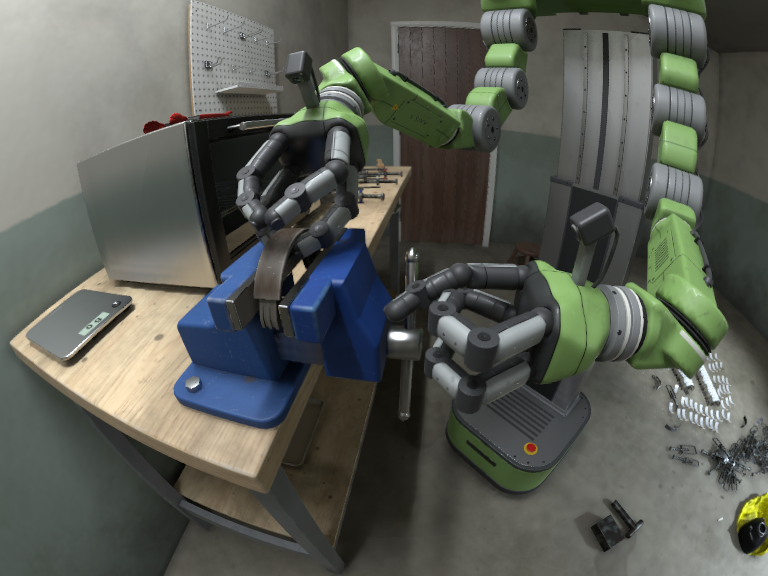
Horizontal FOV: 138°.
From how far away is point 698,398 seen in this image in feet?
3.57

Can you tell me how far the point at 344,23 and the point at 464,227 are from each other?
2.17 meters

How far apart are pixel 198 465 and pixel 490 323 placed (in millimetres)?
1823

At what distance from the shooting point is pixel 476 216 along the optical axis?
2.78 m

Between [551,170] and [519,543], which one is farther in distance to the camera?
[551,170]

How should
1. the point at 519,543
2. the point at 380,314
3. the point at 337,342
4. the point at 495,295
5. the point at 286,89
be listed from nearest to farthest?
the point at 337,342 → the point at 380,314 → the point at 519,543 → the point at 286,89 → the point at 495,295

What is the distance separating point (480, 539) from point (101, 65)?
1.75m

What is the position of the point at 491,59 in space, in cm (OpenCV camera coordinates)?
(24.1, -51.3, 55.6)

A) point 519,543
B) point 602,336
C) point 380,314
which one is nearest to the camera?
point 602,336

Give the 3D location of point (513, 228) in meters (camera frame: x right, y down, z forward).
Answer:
(1.255, -0.577, 2.870)

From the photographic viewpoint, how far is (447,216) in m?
2.82

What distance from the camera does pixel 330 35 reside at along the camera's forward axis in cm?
181.4

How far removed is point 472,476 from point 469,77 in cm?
273.4

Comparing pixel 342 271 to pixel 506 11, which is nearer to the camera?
pixel 342 271

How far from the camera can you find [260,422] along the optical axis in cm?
23.7

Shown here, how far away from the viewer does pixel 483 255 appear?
2715 mm

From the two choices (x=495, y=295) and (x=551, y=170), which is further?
(x=551, y=170)

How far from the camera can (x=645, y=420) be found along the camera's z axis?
108.1cm

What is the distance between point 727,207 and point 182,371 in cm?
422.1

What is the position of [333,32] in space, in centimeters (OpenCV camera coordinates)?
(-38.6, -195.1, 185.7)

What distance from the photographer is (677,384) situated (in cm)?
121.6

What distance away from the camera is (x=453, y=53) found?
6.830 ft

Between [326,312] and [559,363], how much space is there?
153mm
